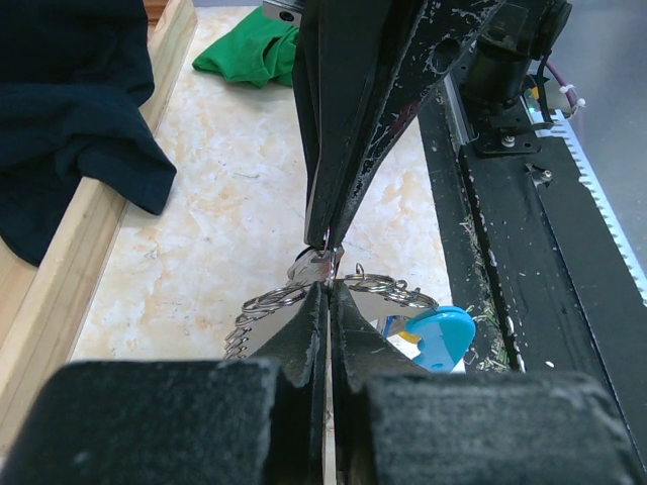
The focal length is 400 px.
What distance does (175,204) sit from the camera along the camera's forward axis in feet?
1.278

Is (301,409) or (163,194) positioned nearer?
(301,409)

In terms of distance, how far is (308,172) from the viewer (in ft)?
0.523

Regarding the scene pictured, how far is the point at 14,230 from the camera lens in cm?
35.5

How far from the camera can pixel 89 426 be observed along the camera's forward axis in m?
0.032

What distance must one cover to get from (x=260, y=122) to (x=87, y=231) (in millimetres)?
220

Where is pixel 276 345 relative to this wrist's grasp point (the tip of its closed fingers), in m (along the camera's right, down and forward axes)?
(-0.013, 0.004, -0.059)

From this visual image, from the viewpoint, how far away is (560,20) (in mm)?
345

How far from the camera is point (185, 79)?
501mm

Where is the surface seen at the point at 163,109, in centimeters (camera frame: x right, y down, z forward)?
(-19.5, -15.8, 46.3)

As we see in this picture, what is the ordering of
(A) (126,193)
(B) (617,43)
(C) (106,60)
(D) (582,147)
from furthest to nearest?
(B) (617,43) → (D) (582,147) → (C) (106,60) → (A) (126,193)

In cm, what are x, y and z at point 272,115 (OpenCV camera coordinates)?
(-6.6, -14.9, 46.1)

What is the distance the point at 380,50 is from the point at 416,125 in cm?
36.0

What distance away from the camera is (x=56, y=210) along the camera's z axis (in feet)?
1.197

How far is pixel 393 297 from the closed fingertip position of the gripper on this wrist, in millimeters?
26

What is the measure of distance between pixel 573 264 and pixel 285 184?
0.276 m

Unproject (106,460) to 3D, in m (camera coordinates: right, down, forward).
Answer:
(-0.017, 0.017, 0.030)

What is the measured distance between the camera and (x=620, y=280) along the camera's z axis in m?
0.331

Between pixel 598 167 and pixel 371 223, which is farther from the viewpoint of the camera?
pixel 598 167

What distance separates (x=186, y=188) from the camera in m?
0.401

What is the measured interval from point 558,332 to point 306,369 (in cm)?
30.6

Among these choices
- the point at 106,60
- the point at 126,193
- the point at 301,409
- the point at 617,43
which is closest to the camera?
the point at 301,409

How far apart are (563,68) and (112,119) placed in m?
0.532

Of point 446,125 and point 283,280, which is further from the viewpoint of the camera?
point 446,125

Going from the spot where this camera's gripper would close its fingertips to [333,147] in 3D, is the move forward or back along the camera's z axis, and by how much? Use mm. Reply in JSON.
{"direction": "back", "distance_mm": 23}

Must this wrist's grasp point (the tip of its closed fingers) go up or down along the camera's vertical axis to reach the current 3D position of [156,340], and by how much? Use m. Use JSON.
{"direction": "down", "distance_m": 0.058}

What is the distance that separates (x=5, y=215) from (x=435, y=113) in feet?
1.528
